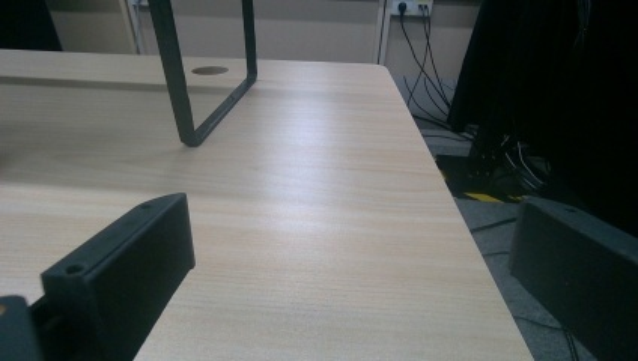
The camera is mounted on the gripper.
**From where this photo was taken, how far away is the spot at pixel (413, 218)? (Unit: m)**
0.174 meters

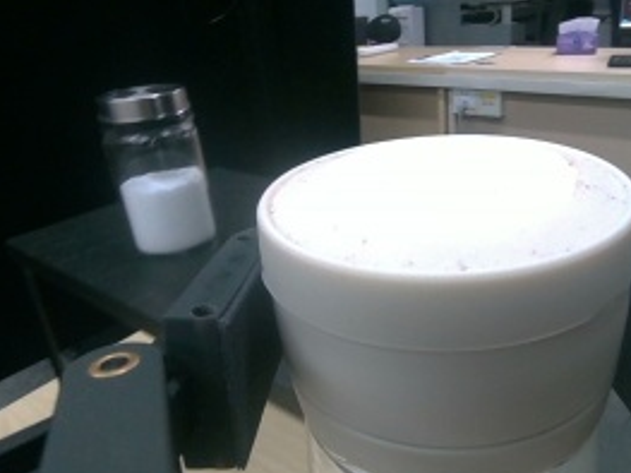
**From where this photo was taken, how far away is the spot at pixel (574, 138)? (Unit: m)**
1.309 meters

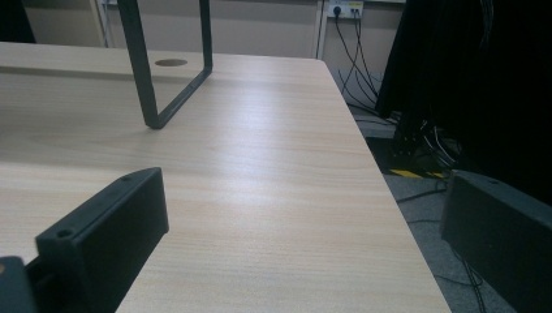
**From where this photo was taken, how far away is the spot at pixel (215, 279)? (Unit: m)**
0.119 meters

